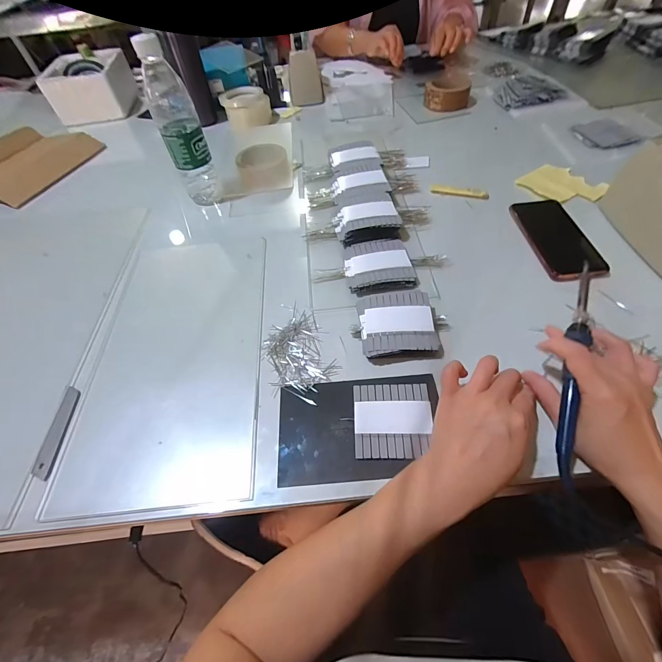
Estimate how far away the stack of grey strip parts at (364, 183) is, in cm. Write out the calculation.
Edge pixels: (331, 189), (387, 179)
Actual size ≈ 9.7 cm
Apparent size = √((387 − 331)² + (189 − 179)²) = 57 px
Focal length ≈ 340 px
Depth = focal length × actual size / apparent size = 340 × 9.7 / 57 = 57.9 cm
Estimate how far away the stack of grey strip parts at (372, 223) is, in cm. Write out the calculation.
Edge pixels: (333, 225), (399, 214)
Actual size ≈ 10.3 cm
Apparent size = √((399 − 333)² + (225 − 214)²) = 67 px
Depth = focal length × actual size / apparent size = 340 × 10.3 / 67 = 52.3 cm
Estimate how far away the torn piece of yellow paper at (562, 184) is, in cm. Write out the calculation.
Edge pixels: (520, 177), (601, 198)
Actual size ≈ 13.7 cm
Apparent size = √((601 − 520)² + (198 − 177)²) = 84 px
Depth = focal length × actual size / apparent size = 340 × 13.7 / 84 = 55.5 cm
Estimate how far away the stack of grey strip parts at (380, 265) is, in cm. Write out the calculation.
Edge pixels: (344, 272), (412, 264)
Actual size ≈ 9.6 cm
Apparent size = √((412 − 344)² + (272 − 264)²) = 68 px
Depth = focal length × actual size / apparent size = 340 × 9.6 / 68 = 48.0 cm
